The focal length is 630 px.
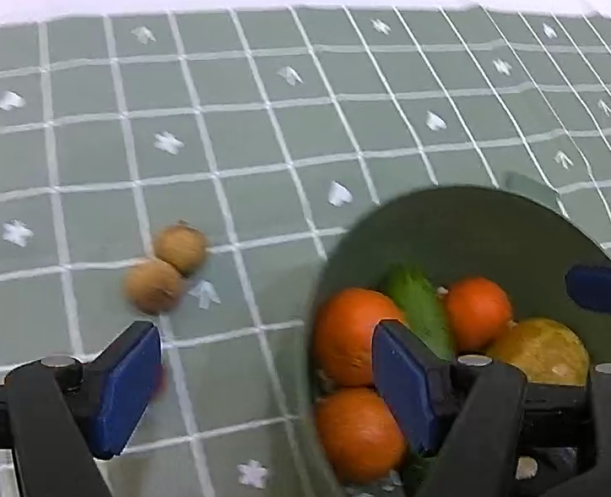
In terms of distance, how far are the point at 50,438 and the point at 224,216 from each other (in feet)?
0.891

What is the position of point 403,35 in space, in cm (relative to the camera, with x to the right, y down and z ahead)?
(7.9, -16.5, 47.1)

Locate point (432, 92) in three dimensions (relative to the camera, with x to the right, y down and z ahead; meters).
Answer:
(0.094, -0.112, 0.445)

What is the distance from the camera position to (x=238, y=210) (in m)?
0.355

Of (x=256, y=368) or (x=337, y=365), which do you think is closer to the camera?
(x=337, y=365)

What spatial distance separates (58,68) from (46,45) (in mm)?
24

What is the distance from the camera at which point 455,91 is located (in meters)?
0.451

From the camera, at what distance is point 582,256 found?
0.311m

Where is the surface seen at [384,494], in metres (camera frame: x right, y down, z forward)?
(0.039, 0.121, 0.291)

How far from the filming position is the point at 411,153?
0.408 metres

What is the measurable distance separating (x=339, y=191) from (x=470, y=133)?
12.0cm

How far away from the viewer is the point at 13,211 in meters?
0.317

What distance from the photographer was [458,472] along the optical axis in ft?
0.236

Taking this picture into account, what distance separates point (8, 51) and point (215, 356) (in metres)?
0.243

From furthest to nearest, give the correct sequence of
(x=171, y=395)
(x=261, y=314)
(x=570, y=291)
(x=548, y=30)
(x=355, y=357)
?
(x=548, y=30) > (x=261, y=314) > (x=171, y=395) > (x=355, y=357) > (x=570, y=291)

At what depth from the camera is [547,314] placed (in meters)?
0.332

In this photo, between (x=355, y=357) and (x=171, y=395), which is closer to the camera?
(x=355, y=357)

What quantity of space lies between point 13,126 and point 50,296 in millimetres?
114

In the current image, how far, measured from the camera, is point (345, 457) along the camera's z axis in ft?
0.879

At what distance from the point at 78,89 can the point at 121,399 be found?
1.000ft

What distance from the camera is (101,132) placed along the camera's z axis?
355mm

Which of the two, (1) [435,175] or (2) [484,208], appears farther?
(1) [435,175]

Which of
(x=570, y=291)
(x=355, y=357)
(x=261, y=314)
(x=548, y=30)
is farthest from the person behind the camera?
(x=548, y=30)
